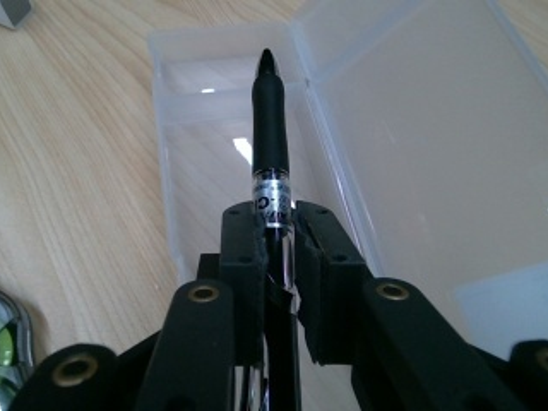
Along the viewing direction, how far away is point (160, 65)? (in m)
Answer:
0.194 m
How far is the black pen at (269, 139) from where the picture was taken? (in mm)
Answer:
106 mm
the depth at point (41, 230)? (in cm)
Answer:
14.9 cm
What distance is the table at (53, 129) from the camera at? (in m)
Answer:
0.170 m
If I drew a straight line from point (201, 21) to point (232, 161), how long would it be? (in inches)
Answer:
3.8 in
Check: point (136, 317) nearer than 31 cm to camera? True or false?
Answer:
true
